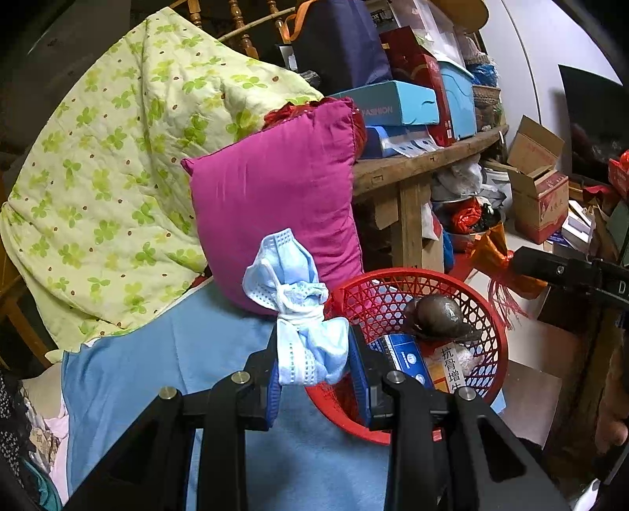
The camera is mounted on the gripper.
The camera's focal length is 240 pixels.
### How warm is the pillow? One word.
Unknown

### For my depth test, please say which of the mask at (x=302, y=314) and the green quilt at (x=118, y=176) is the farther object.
The green quilt

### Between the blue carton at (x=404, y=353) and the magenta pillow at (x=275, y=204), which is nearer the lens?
The blue carton

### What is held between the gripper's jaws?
It is a light blue face mask.

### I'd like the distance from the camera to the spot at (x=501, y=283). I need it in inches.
5.4 in

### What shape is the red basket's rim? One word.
Round

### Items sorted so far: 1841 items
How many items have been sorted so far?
1841 items

